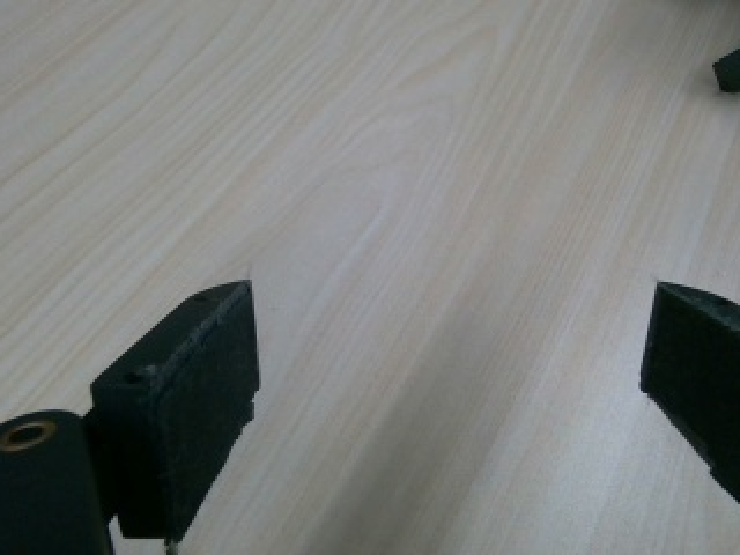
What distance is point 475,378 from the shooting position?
18.0cm

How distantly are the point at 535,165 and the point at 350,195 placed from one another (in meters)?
0.084

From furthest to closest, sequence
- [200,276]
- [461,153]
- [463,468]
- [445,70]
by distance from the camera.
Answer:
1. [445,70]
2. [461,153]
3. [200,276]
4. [463,468]

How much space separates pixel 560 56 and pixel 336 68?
0.114 m

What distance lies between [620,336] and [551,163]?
0.083 m

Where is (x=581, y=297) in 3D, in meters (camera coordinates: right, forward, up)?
(0.084, 0.193, -0.008)

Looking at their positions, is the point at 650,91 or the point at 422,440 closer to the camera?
the point at 422,440

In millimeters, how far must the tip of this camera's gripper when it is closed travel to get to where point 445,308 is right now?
80

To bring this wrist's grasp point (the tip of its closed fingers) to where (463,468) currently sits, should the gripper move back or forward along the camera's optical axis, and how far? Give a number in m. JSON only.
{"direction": "forward", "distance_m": 0.055}

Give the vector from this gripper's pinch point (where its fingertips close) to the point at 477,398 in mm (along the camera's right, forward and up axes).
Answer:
(20, 65, -36)

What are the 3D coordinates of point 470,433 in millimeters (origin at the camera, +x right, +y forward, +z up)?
(35, 172, -54)

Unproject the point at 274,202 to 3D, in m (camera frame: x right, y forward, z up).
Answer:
(-0.040, 0.213, 0.031)

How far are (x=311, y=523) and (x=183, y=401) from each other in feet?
0.361

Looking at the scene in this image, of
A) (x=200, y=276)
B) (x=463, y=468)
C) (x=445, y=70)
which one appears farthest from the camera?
(x=445, y=70)

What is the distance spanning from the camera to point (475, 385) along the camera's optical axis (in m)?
0.179

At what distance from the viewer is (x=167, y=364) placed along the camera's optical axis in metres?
0.069

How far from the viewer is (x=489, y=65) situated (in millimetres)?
247

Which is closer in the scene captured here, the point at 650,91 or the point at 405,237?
the point at 405,237

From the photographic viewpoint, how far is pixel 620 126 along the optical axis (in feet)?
0.753

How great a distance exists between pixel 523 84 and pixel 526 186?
0.061 meters

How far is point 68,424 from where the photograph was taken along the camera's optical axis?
66mm

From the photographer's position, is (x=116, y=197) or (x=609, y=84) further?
(x=609, y=84)

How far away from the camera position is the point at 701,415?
0.077m

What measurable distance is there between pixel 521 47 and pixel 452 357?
6.70 inches

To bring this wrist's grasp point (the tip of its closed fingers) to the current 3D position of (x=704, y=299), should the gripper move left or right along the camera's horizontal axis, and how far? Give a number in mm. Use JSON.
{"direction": "right", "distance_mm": 38}

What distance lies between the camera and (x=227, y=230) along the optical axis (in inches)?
8.19

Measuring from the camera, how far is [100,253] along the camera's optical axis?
0.205 metres
